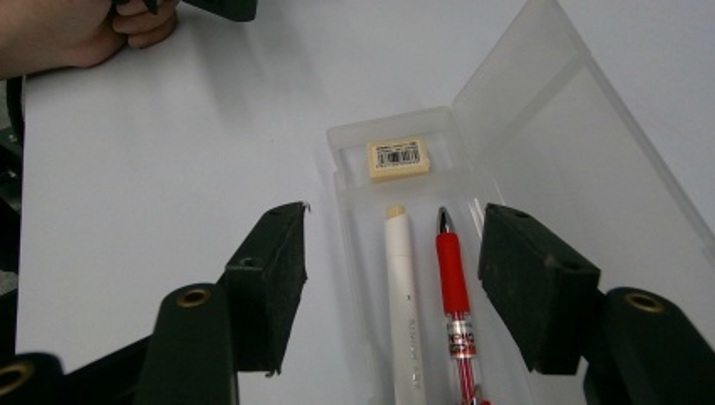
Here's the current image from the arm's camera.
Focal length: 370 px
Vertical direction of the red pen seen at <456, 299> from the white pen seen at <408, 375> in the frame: up
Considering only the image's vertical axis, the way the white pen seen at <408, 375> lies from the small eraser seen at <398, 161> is down.
